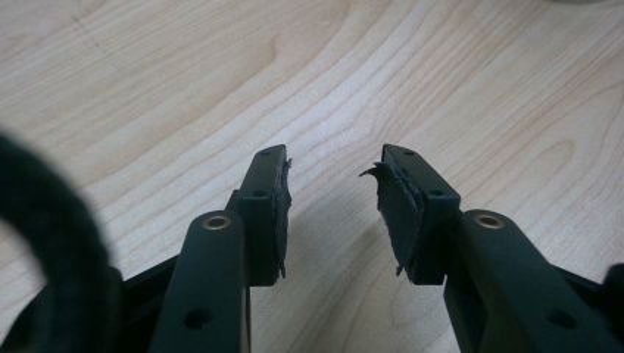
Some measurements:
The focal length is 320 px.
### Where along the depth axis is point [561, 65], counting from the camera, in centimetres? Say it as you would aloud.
sixteen centimetres

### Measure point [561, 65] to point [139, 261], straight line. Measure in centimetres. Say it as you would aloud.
twenty-one centimetres

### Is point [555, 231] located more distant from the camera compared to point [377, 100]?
no

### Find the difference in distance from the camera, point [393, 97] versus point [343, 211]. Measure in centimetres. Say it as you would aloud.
three centimetres

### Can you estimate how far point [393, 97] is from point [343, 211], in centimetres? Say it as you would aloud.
six centimetres

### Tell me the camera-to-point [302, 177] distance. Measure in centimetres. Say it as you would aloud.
thirteen centimetres

